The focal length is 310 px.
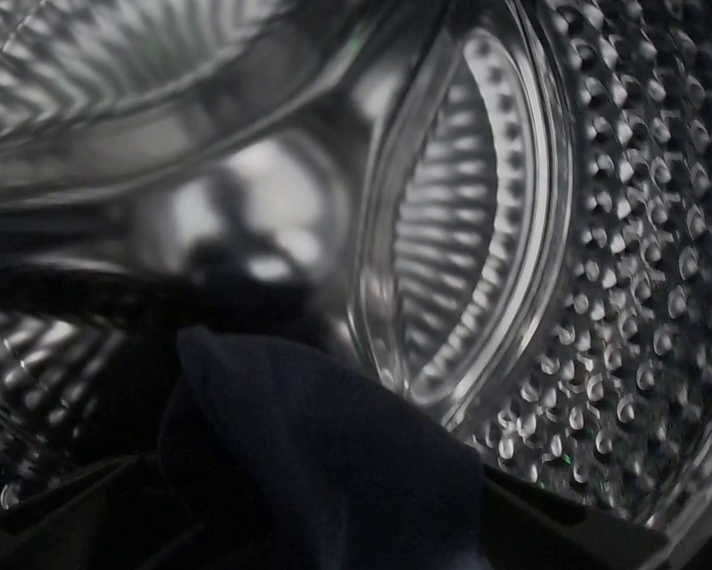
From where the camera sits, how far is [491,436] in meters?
0.249

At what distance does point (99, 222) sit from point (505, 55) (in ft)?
0.954

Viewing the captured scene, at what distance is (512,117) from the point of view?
0.691 ft

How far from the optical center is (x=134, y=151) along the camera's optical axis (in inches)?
3.80

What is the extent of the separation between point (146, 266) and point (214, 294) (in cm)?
3.2

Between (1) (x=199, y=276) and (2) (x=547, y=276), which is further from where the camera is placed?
(2) (x=547, y=276)

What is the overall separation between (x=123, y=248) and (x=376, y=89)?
0.441 feet

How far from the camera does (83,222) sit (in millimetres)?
95

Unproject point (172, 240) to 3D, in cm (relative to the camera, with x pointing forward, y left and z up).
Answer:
(11.2, 7.5, 2.0)

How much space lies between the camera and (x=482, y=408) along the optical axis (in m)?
0.264

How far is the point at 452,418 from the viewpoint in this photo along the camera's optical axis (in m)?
0.269

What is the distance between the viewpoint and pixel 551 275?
0.252 meters

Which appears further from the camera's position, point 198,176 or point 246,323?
point 246,323

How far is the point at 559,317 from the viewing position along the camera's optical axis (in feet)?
0.807

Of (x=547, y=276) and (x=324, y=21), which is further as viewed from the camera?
(x=547, y=276)

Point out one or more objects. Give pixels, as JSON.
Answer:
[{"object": "dark blue garment", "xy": [332, 561]}, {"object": "drum", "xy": [663, 241]}]

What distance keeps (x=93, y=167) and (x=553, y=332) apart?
1.077ft

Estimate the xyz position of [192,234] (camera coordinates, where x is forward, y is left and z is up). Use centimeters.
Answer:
(11.5, 6.7, 2.2)
